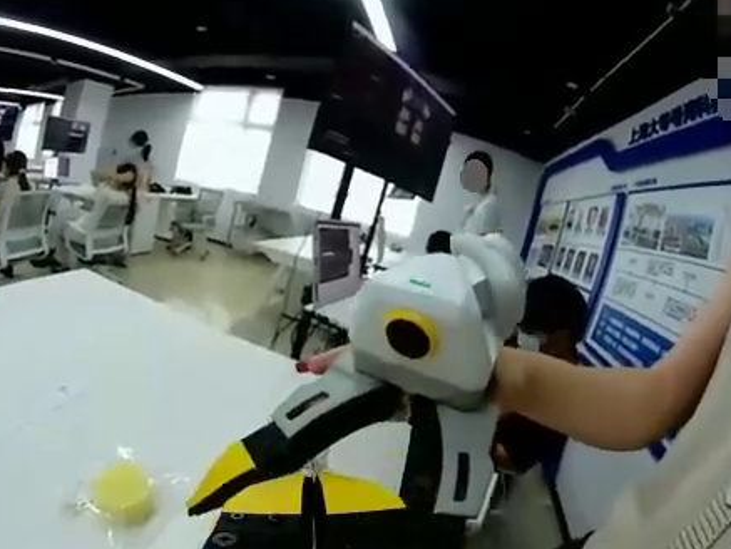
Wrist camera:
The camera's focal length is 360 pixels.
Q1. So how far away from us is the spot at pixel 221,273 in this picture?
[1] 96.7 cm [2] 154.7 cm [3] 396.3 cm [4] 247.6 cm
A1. 3

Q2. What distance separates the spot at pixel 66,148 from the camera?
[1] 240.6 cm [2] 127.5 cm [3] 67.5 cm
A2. 1

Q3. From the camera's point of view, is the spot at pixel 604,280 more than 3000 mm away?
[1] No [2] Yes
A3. 1

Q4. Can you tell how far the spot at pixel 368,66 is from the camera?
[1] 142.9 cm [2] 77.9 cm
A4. 2

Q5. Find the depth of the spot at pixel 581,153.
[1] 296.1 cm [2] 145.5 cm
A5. 1

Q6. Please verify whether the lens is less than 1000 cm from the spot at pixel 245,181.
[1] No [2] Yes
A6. 2

